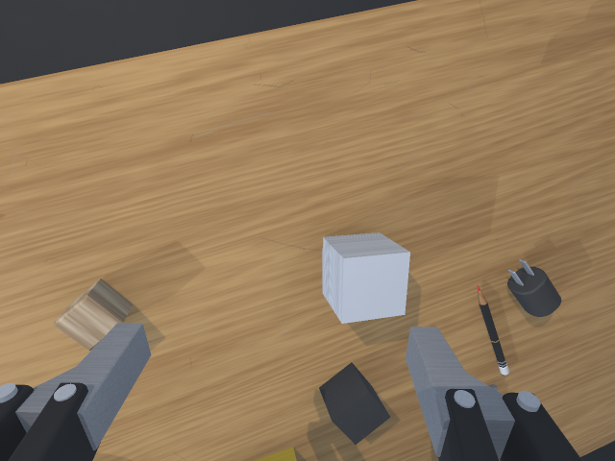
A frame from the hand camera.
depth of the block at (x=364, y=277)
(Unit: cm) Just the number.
21.8
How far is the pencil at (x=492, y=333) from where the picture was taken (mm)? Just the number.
314
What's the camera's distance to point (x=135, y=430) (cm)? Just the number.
26.0
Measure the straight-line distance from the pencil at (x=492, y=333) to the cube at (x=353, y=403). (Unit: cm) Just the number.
15.1
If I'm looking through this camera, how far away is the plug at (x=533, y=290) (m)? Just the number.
0.285
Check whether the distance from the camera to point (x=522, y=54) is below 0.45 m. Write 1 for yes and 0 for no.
1
